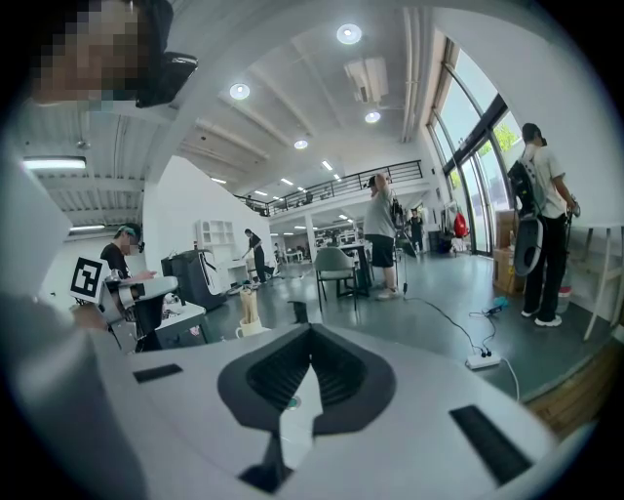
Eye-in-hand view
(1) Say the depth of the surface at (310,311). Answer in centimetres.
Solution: Roughly 185.2 centimetres.
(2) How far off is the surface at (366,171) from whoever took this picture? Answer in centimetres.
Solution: Maybe 564.2 centimetres.
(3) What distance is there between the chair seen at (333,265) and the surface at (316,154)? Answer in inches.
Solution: It comes to 273.5 inches.
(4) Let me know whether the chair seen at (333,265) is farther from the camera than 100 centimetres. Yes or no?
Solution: yes
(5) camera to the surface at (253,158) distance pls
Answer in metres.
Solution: Its depth is about 6.904 metres.
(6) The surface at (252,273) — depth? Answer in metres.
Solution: The camera is 3.992 metres from the surface at (252,273).
